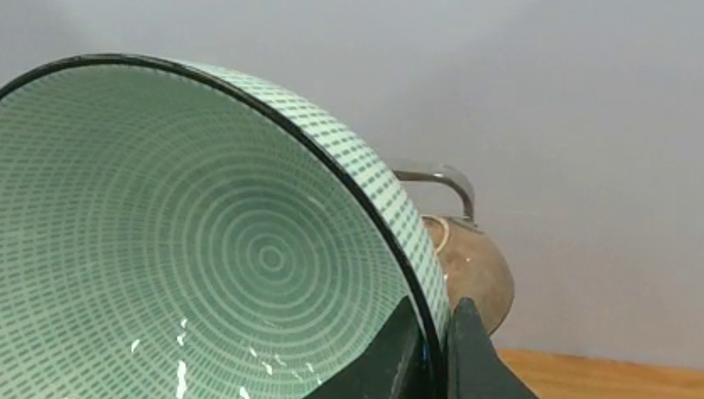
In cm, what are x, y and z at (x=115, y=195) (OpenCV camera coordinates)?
(-5.2, -0.1, 17.5)

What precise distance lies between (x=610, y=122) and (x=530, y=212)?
0.507 feet

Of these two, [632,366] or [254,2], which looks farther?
[632,366]

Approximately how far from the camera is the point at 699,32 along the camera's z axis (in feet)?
2.182

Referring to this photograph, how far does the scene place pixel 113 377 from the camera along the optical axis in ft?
0.596

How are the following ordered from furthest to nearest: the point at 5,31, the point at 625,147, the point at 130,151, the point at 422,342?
the point at 5,31 > the point at 625,147 > the point at 130,151 > the point at 422,342

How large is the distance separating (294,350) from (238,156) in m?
0.049

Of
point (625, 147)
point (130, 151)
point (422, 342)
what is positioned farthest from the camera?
point (625, 147)

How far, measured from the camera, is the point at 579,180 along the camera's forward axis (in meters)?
0.810

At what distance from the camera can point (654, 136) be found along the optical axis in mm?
750

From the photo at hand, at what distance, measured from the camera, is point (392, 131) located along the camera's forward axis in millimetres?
833

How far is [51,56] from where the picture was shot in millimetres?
888

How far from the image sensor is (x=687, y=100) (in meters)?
0.713

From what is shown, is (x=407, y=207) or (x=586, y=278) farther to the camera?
(x=586, y=278)

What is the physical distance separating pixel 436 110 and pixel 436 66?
0.176ft

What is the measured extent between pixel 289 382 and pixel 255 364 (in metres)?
0.010

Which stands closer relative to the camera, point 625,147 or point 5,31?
point 625,147

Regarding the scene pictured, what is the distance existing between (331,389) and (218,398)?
0.326 feet

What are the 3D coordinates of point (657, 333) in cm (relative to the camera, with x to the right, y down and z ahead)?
(41.4, 18.2, 93.0)

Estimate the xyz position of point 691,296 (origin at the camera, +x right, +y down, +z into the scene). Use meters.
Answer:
(0.436, 0.125, 0.877)

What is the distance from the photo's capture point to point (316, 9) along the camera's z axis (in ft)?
2.502

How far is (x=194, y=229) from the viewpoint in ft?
0.598

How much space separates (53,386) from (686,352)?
0.941 meters
